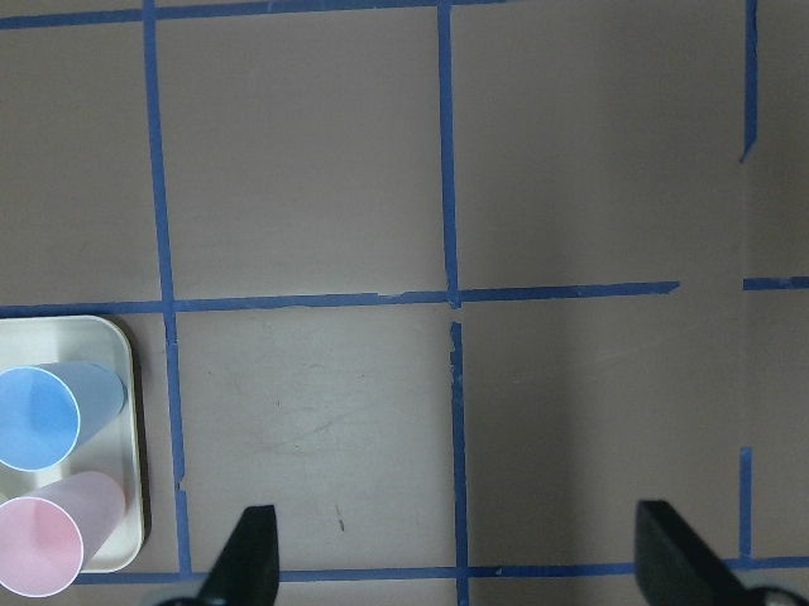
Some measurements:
The left/right gap between the gripper fingers and the cup at pixel column 54, row 527 measures twenty-nine centimetres left.
To aim directly at the cup at pixel column 54, row 527, the end effector must shift, in its own camera frame, down.
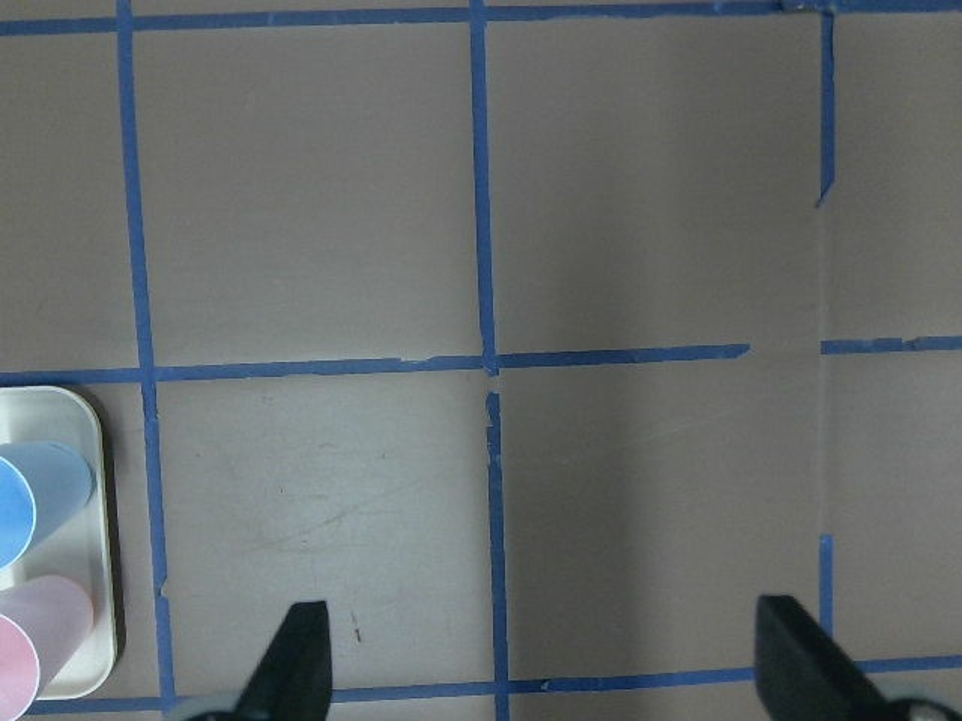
The left/right gap between the gripper fingers and the cup at pixel column 45, row 476 measures twenty-nine centimetres left.
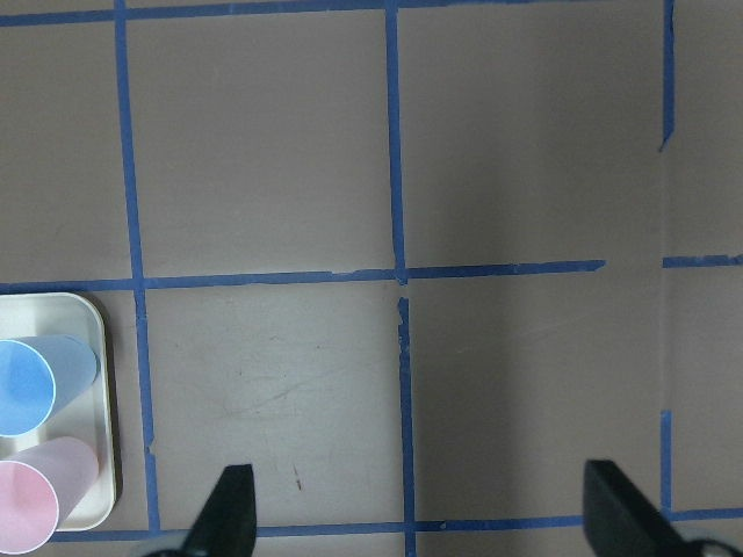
The left/right gap between the gripper fingers and the cup at pixel column 37, row 388 measures thirty-two centimetres left.
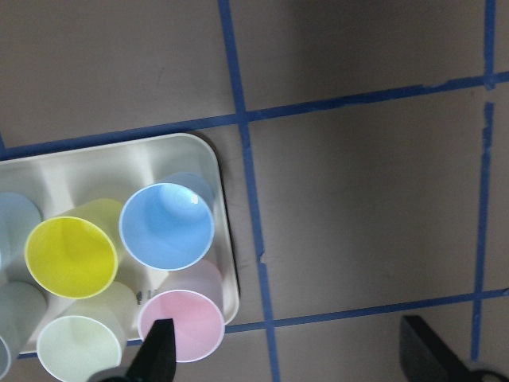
The left/right gap between the gripper fingers and the cup at pixel column 73, row 250 measures nineteen centimetres left.
